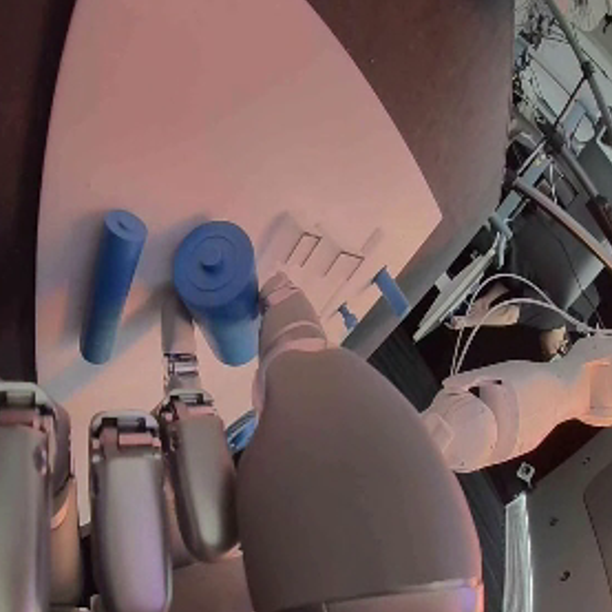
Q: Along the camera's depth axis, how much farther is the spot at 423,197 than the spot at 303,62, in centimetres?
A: 17.4 centimetres
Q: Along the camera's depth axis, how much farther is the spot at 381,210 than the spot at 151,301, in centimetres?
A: 10.8 centimetres
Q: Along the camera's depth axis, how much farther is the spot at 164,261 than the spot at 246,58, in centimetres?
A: 2.7 centimetres
